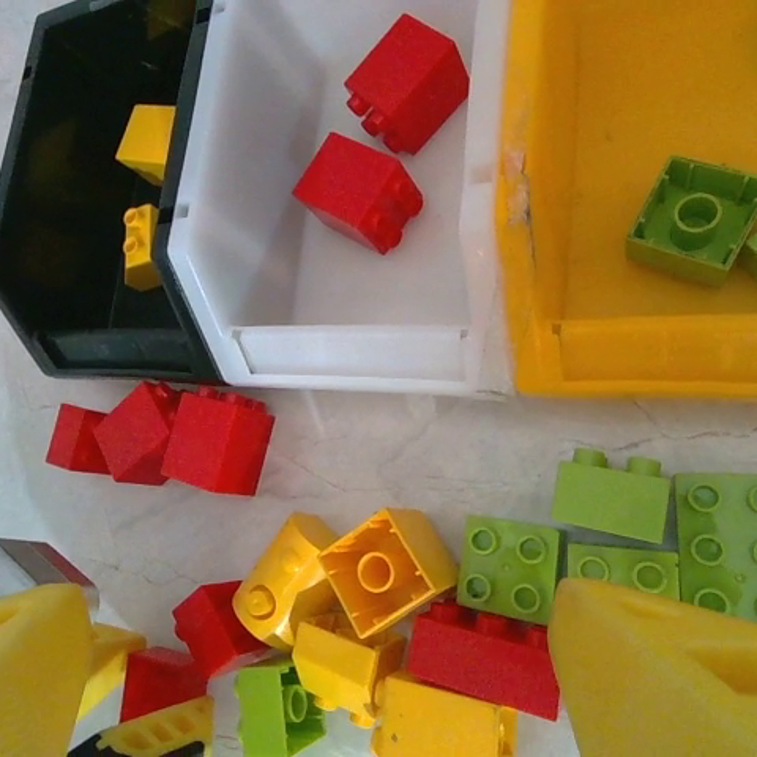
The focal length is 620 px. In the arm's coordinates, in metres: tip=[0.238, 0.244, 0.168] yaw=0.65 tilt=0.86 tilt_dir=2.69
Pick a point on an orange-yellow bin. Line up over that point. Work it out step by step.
Orange-yellow bin: at (663, 355)
Going straight down, the gripper lands at: (505, 582)
Error right in the image ~ 0.057 m
Error up in the image ~ 0.065 m
Image right, in the arm's axes = (cos(yaw), sin(yaw)) = (cos(0.65), sin(0.65)) = (0.796, 0.605)
Image up, in the arm's axes = (-sin(yaw), cos(yaw)) = (-0.605, 0.796)
Move = error right * image right + error up * image up = 0.057 * (0.796, 0.605) + 0.065 * (-0.605, 0.796) = (0.006, 0.086) m
New position = tip + move = (0.238, 0.244) + (0.006, 0.086) = (0.244, 0.330) m
Length of the move = sqrt(0.006**2 + 0.086**2) = 0.086 m
Lined up to begin with (within 0.02 m)? 0.086 >= 0.02, so no
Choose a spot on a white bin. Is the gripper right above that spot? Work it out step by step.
White bin: at (347, 355)
Going straight down, the gripper lands at: (505, 582)
Error right in the image ~ -0.046 m
Error up in the image ~ 0.082 m
Image right, in the arm's axes = (cos(yaw), sin(yaw)) = (cos(0.65), sin(0.65)) = (0.796, 0.605)
Image up, in the arm's axes = (-sin(yaw), cos(yaw)) = (-0.605, 0.796)
Move = error right * image right + error up * image up = -0.046 * (0.796, 0.605) + 0.082 * (-0.605, 0.796) = (-0.086, 0.037) m
New position = tip + move = (0.238, 0.244) + (-0.086, 0.037) = (0.152, 0.281) m
Length of the move = sqrt((-0.086)**2 + 0.037**2) = 0.094 m
Lined up (within 0.02 m)? 0.094 >= 0.02, so no
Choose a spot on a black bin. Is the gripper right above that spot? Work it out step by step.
Black bin: at (16, 302)
Going straight down, the gripper lands at: (505, 582)
Error right in the image ~ -0.213 m
Error up in the image ~ 0.130 m
Image right, in the arm's axes = (cos(yaw), sin(yaw)) = (cos(0.65), sin(0.65)) = (0.796, 0.605)
Image up, in the arm's axes = (-sin(yaw), cos(yaw)) = (-0.605, 0.796)
Move = error right * image right + error up * image up = -0.213 * (0.796, 0.605) + 0.130 * (-0.605, 0.796) = (-0.248, -0.025) m
New position = tip + move = (0.238, 0.244) + (-0.248, -0.025) = (-0.010, 0.219) m
Length of the move = sqrt((-0.248)**2 + (-0.025)**2) = 0.249 m
Lined up (within 0.02 m)? 0.249 >= 0.02, so no
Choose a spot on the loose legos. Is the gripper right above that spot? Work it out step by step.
Loose legos: at (387, 576)
Going straight down, the gripper lands at: (505, 582)
Error right in the image ~ -0.035 m
Error up in the image ~ 0.003 m
Image right, in the arm's axes = (cos(yaw), sin(yaw)) = (cos(0.65), sin(0.65)) = (0.796, 0.605)
Image up, in the arm's axes = (-sin(yaw), cos(yaw)) = (-0.605, 0.796)
Move = error right * image right + error up * image up = -0.035 * (0.796, 0.605) + 0.003 * (-0.605, 0.796) = (-0.030, -0.019) m
New position = tip + move = (0.238, 0.244) + (-0.030, -0.019) = (0.208, 0.225) m
Length of the move = sqrt((-0.030)**2 + (-0.019)**2) = 0.036 m
Lined up (within 0.02 m)? 0.036 >= 0.02, so no
